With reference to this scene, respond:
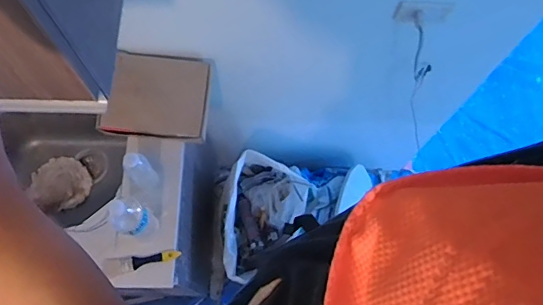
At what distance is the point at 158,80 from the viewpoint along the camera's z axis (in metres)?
1.226

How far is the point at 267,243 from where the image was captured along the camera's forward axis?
153.3 cm

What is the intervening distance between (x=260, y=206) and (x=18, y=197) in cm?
130.8

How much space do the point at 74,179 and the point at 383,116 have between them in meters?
1.163

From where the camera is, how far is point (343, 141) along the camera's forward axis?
1967mm

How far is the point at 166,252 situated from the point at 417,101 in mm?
910

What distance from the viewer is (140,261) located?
1136mm

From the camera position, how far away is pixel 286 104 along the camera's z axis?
1.826 m

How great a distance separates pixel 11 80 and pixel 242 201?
43.12 inches

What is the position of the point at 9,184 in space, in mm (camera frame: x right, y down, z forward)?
(-165, 20, 291)

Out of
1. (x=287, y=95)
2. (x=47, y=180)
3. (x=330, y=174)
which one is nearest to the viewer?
(x=47, y=180)

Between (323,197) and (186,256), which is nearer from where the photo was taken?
(186,256)

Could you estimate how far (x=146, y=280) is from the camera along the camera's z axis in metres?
1.130

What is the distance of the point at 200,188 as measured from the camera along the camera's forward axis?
2.099 metres

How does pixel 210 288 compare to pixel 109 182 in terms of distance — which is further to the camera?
pixel 210 288

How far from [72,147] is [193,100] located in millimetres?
485

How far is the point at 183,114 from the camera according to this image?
1.281 m

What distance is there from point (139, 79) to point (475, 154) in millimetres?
1845

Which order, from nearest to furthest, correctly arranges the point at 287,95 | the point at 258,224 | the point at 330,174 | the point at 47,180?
the point at 47,180, the point at 258,224, the point at 287,95, the point at 330,174

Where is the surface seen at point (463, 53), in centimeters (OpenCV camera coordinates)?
(56.7, -29.4, 136.9)

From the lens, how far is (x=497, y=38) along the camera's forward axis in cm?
131.3

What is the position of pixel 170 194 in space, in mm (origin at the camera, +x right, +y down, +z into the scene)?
(-269, 111, 1233)

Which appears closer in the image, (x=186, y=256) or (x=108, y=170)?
(x=186, y=256)
